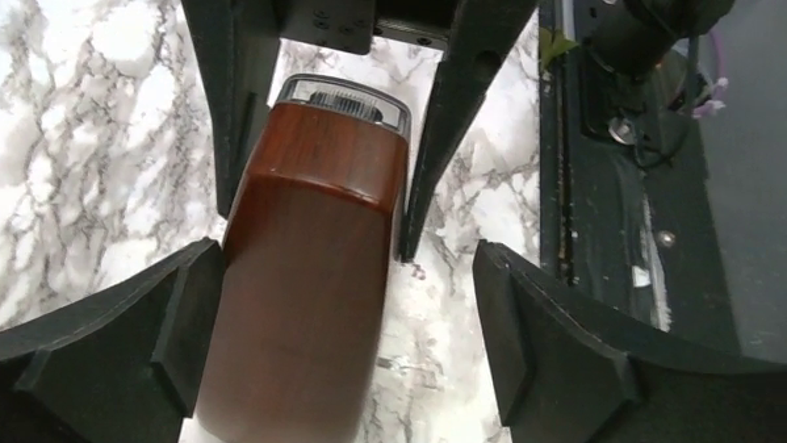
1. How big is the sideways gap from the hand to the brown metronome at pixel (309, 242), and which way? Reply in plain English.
My estimate is 0.009m to the left.
